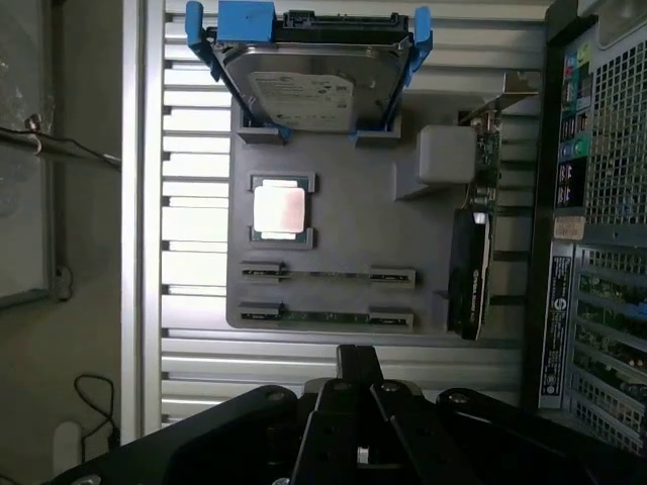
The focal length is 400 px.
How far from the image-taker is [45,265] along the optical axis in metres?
1.099

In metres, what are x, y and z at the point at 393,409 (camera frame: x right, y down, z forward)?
(0.017, 0.040, 0.096)

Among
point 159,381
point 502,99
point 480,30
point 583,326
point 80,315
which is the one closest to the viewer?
point 502,99

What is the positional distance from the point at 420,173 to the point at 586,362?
0.726 feet

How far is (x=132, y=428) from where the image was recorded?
0.362 m

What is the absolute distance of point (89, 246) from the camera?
1198mm

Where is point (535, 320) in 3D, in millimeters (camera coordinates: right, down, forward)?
(181, 63, 336)

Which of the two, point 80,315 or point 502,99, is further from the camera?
point 80,315

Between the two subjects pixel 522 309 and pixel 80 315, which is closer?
pixel 522 309

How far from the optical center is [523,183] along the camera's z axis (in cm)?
34.3

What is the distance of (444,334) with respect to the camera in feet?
1.146

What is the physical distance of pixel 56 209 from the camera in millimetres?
1197

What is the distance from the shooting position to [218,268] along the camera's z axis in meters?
0.354

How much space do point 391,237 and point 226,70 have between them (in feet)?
0.620

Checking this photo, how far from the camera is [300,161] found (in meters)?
0.340

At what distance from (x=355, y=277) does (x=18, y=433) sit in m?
1.460

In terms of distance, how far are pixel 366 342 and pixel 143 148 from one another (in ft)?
0.872

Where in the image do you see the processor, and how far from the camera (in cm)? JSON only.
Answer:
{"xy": [280, 211], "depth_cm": 32.9}

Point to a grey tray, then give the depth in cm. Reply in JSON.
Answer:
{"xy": [344, 216], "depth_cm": 34.1}
